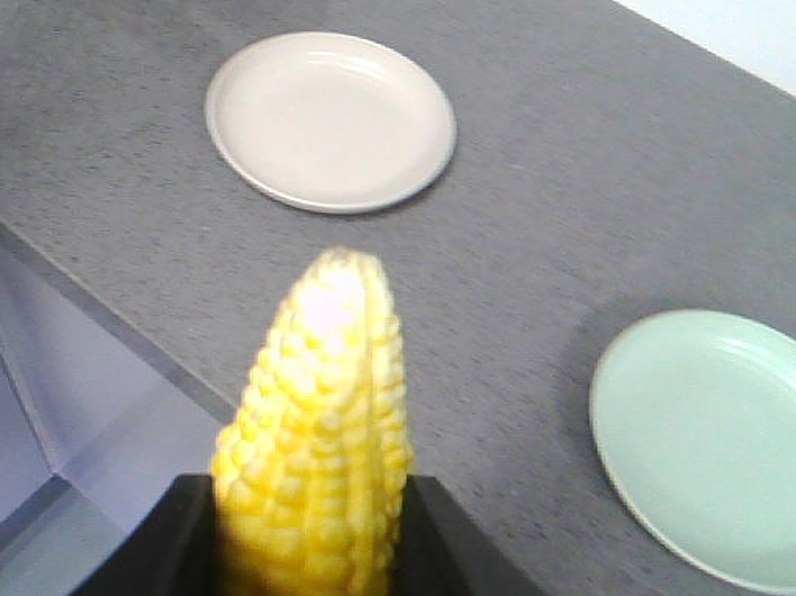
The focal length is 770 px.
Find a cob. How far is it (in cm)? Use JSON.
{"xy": [311, 462], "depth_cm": 10.3}
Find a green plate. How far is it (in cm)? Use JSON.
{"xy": [701, 391], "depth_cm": 52.3}
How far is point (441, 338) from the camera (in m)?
0.54
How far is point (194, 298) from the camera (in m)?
0.54
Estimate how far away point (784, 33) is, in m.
0.72
